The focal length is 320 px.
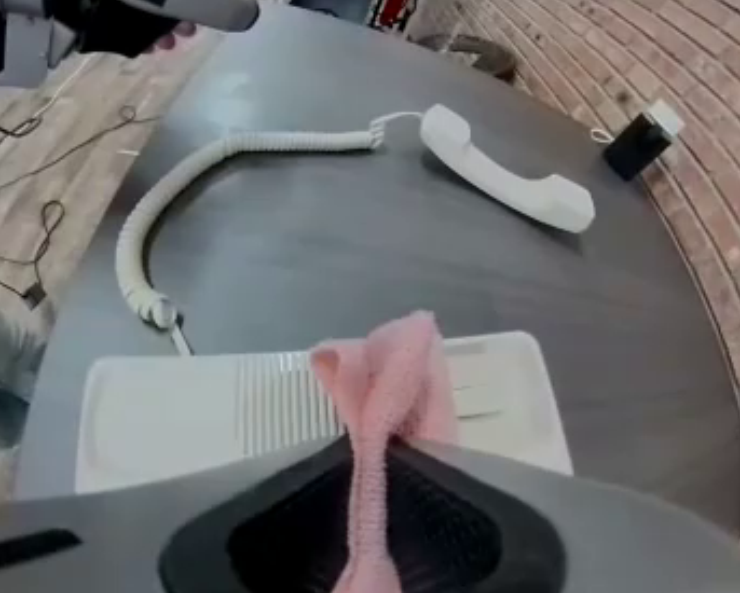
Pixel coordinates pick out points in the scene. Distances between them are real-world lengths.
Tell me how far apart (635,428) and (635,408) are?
2.0 cm

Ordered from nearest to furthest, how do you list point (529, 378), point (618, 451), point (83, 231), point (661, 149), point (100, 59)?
point (529, 378) < point (618, 451) < point (661, 149) < point (83, 231) < point (100, 59)

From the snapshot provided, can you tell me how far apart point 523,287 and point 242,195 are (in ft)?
0.779

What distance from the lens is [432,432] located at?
0.115m

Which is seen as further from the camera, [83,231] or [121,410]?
[83,231]

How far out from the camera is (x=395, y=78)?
14.66 inches

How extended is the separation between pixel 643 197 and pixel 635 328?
406 millimetres

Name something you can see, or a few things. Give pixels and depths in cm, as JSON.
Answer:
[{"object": "cloth", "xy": [378, 402], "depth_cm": 10.6}]

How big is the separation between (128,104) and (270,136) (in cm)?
154.9

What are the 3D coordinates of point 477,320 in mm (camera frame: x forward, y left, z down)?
(232, -79, 18)

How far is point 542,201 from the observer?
29.6cm

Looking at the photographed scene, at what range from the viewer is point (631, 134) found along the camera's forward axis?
0.461 meters

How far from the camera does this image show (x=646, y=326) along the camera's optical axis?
31.3cm

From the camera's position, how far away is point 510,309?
0.249 metres

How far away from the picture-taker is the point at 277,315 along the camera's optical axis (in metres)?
0.184

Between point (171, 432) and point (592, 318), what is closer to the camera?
point (171, 432)

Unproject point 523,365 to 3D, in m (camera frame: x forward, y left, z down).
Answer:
(0.141, -0.071, 0.033)

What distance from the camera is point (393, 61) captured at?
397mm
